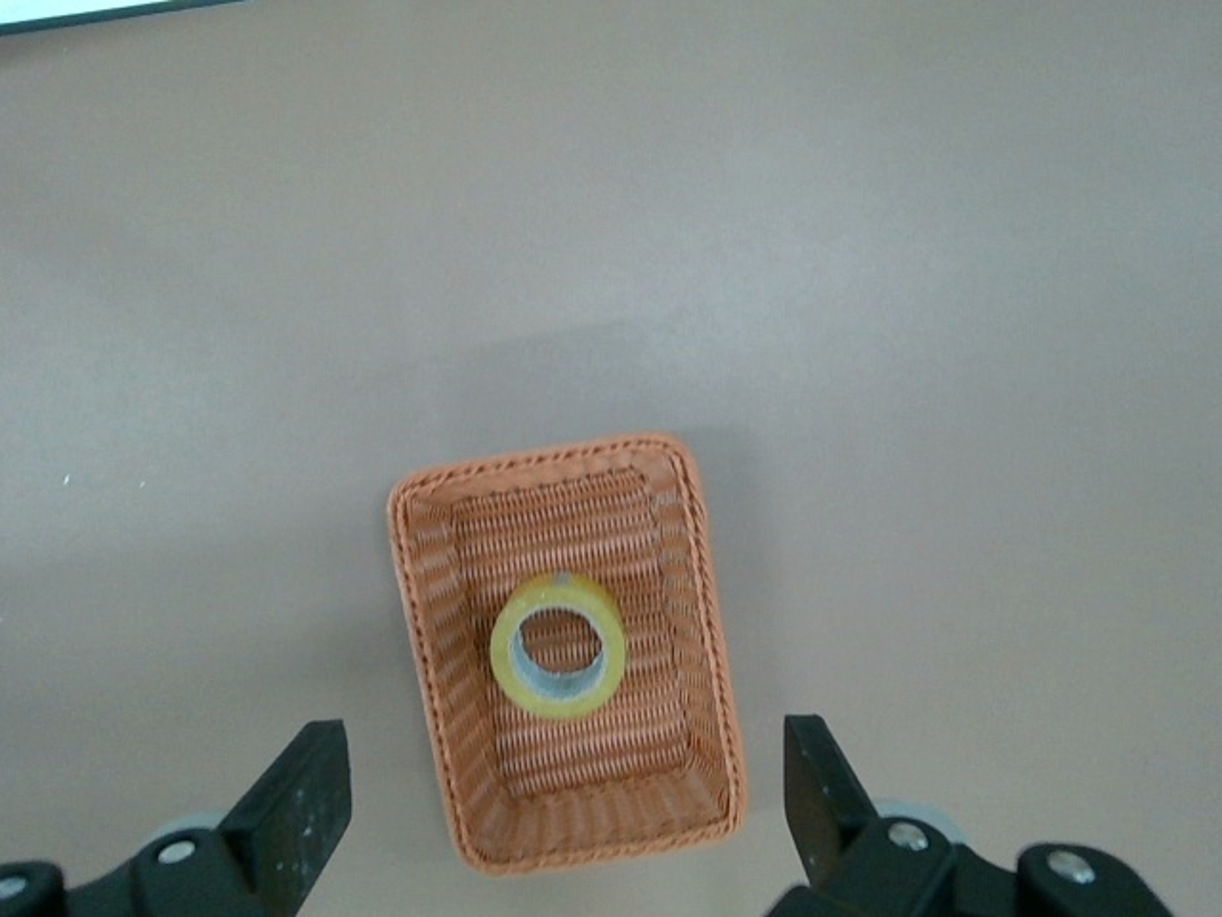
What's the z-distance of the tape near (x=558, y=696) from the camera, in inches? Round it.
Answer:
24in.
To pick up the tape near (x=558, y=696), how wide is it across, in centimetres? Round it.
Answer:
11cm.
